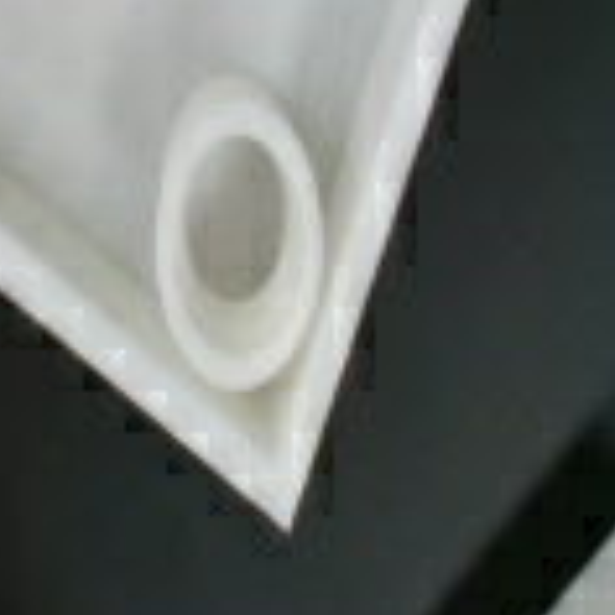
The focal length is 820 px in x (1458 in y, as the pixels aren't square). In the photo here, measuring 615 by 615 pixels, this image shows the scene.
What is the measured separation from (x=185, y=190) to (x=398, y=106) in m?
0.041

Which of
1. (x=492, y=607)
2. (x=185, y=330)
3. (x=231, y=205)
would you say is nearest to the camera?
(x=185, y=330)

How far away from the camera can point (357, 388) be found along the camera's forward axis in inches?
7.78

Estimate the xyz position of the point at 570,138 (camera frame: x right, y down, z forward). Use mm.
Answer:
(59, -22, 196)

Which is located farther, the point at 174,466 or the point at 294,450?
the point at 174,466

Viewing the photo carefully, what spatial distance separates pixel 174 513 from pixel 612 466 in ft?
0.350

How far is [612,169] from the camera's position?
0.654 ft

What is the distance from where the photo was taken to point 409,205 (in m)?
0.193

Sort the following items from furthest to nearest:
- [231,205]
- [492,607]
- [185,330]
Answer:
[492,607], [231,205], [185,330]

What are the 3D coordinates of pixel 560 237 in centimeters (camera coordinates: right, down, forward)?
(5.8, -0.9, 19.9)

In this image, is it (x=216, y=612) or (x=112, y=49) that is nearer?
(x=112, y=49)

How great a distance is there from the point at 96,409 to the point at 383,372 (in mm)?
68

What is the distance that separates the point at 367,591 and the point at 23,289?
97 millimetres

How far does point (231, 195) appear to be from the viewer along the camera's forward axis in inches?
7.31

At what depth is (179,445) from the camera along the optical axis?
0.193 metres

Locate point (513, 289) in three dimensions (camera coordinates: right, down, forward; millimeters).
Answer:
(48, -2, 200)

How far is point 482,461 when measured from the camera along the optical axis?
0.673 ft

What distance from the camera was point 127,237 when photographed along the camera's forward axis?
18.3 cm

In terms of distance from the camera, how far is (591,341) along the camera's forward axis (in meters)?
0.205

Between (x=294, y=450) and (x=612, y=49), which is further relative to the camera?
(x=612, y=49)

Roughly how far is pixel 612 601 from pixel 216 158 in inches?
4.29

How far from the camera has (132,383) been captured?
0.518 ft
